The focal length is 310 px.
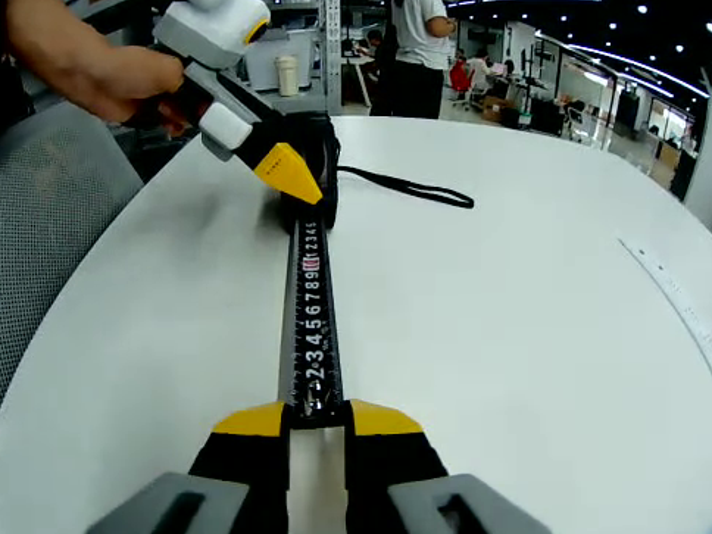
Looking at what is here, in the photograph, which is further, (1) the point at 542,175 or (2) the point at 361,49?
(2) the point at 361,49

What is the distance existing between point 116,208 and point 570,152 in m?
0.838

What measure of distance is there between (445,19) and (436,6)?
0.086 m

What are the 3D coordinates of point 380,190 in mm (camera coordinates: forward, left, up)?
(313, -26, 78)

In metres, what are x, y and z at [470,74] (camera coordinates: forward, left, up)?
(4.011, -1.894, 2.992)

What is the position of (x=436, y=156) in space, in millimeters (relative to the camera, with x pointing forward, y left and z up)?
(407, -115, 152)

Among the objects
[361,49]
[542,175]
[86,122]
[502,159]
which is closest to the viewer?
[86,122]

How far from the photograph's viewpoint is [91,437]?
0.327 feet

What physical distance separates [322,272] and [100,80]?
0.203m

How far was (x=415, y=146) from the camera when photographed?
438 mm

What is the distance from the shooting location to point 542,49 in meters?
3.905

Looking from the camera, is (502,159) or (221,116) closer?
(221,116)

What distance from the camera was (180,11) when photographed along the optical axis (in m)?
0.127

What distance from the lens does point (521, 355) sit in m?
0.165

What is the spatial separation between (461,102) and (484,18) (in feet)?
7.077

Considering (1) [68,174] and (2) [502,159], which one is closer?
(1) [68,174]

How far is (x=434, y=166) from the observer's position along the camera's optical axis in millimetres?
376

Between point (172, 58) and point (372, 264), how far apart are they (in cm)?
20.3

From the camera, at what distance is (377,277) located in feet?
0.697

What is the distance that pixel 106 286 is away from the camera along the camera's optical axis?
0.608ft

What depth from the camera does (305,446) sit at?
0.121 meters

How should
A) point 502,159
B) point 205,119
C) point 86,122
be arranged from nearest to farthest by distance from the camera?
point 205,119 < point 86,122 < point 502,159

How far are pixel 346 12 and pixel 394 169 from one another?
5206 millimetres
